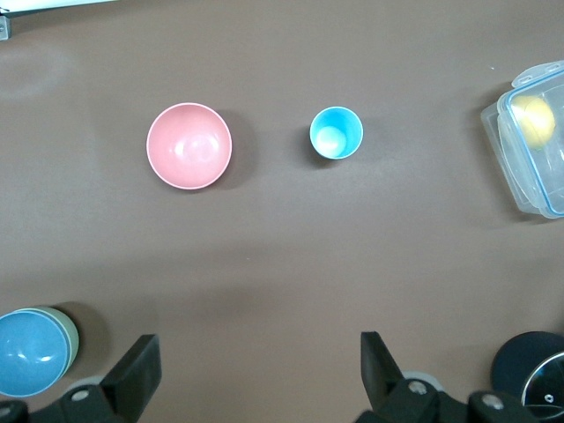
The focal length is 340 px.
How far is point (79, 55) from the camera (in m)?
0.58
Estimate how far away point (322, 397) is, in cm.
59.2
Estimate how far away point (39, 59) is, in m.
0.58
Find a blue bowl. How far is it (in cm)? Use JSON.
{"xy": [31, 354], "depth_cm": 57.0}
